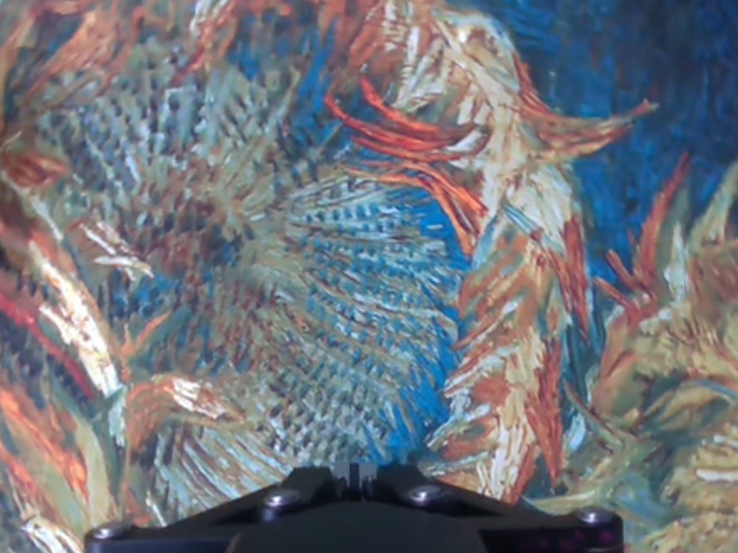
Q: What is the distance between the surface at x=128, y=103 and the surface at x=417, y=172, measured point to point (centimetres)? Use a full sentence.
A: The Euclidean distance from the surface at x=128, y=103 to the surface at x=417, y=172 measures 16.9 cm.
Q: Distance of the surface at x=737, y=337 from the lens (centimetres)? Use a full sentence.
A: In camera coordinates, the surface at x=737, y=337 has a depth of 43.6 cm.
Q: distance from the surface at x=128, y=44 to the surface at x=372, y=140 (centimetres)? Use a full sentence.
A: Between the surface at x=128, y=44 and the surface at x=372, y=140, the distance is 14.8 cm.
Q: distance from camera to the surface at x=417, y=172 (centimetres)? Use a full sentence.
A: The surface at x=417, y=172 appears at a camera distance of 43.4 cm.
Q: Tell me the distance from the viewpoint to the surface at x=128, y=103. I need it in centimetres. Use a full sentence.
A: The distance from the camera to the surface at x=128, y=103 is 43.0 cm.
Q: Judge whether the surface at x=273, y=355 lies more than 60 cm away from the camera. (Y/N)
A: N
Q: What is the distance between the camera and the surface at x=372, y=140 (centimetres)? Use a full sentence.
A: The distance from the camera to the surface at x=372, y=140 comes out to 43.4 cm.
